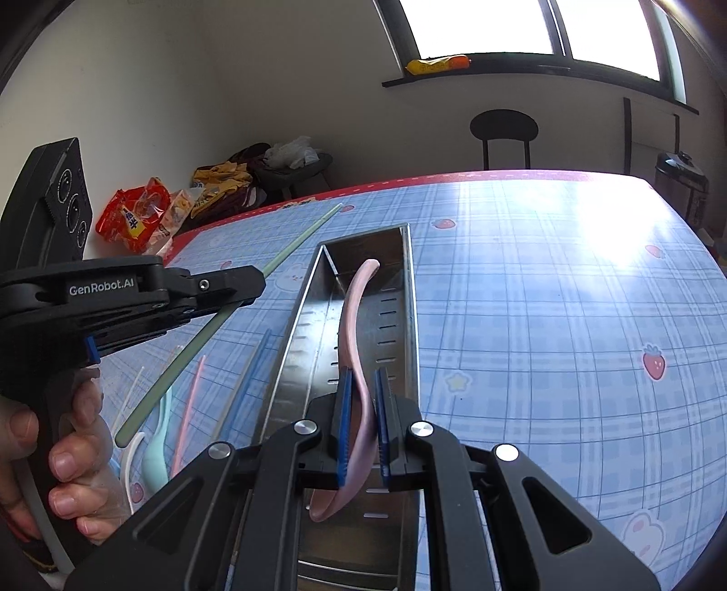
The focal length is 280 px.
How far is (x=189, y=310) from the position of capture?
114mm

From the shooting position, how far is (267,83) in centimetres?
94.9

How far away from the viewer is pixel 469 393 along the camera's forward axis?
0.165m

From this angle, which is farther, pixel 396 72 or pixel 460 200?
pixel 396 72

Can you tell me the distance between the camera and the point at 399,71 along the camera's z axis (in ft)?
2.672

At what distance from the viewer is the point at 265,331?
276 mm

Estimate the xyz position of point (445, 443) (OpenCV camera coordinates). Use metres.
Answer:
(0.024, 0.041, 0.072)

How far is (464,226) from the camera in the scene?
302 mm

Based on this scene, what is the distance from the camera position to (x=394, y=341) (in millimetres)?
218

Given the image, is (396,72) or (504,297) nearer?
(504,297)

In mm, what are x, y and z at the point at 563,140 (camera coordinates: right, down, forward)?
(821, -658, 769)

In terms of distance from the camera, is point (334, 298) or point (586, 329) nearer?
point (586, 329)

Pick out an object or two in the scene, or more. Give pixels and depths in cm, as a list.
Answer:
- pink spoon (352,328): 13.5 cm
- blue checked counter (545,318): 18.2 cm

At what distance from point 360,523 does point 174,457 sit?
184mm

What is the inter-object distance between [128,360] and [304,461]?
1.502ft

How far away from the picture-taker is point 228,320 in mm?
313

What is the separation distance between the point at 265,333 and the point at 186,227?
0.833 m

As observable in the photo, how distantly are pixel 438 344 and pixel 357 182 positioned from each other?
117.5 cm
